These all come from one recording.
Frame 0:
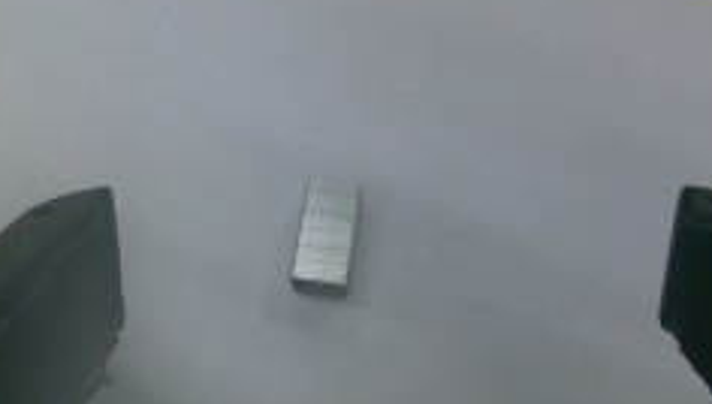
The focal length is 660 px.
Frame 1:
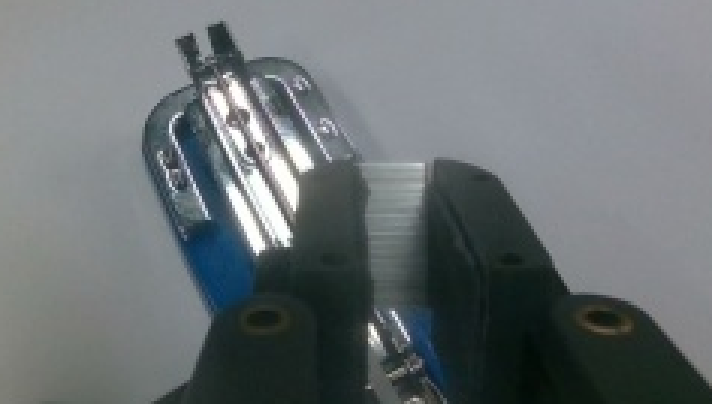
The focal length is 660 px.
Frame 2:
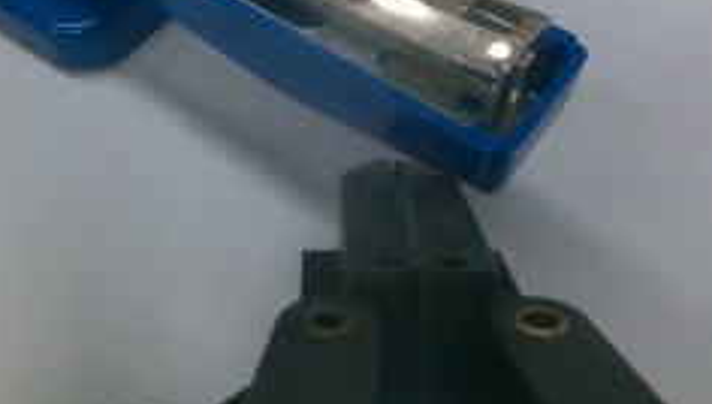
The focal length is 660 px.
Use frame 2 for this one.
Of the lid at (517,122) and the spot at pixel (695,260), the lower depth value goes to the lid at (517,122).
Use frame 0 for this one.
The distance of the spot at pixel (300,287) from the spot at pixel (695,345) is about 8.1 centimeters.
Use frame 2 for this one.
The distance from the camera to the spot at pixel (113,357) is 10.6 centimeters.
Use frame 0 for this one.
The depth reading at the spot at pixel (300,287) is 14.8 centimeters.
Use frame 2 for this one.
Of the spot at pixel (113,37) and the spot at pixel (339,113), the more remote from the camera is the spot at pixel (113,37).
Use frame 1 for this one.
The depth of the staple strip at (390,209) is 9.9 centimeters.
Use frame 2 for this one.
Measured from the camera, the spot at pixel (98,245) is 11.5 centimeters away.
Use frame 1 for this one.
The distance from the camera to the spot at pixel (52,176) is 20.1 centimeters.
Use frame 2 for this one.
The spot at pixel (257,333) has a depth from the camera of 10.8 centimeters.
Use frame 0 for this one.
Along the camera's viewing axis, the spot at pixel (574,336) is 14.3 centimeters out.
